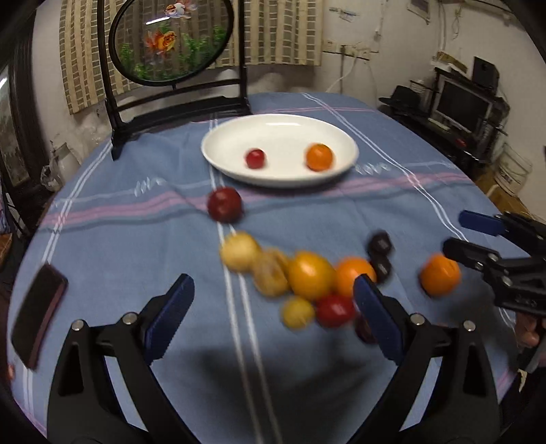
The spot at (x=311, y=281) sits 150 millimetres from the camera.
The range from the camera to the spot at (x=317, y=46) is 784 millimetres.
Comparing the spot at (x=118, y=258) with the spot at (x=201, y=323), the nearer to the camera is the spot at (x=201, y=323).
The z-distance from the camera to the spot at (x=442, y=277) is 148 millimetres.
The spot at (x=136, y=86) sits 723 millimetres from the camera.
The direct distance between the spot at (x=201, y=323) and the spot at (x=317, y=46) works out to 1171 millimetres.
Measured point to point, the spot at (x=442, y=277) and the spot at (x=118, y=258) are 349 millimetres apart.
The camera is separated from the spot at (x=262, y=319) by 160 millimetres.
